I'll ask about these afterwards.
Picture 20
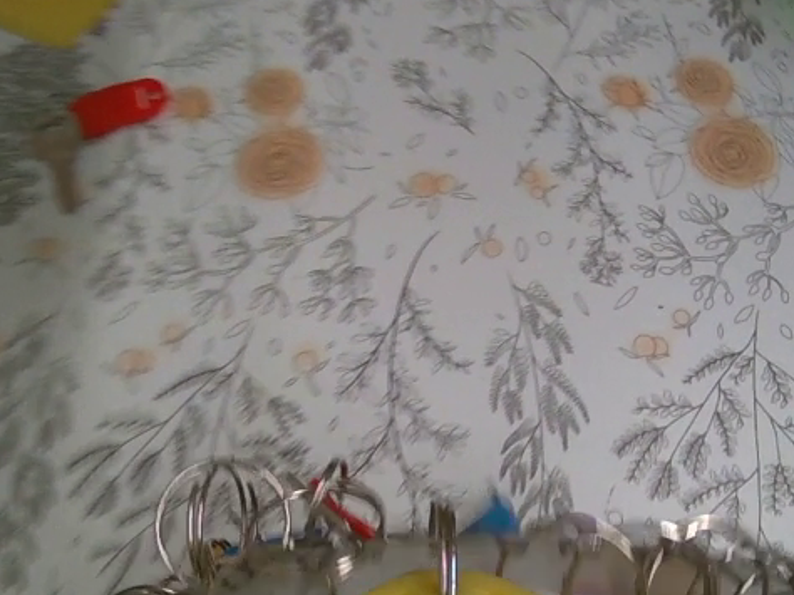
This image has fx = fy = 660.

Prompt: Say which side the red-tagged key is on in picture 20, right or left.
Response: left

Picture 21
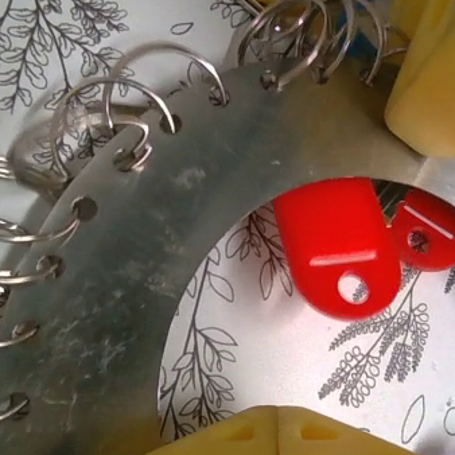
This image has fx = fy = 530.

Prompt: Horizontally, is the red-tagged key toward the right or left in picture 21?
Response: right

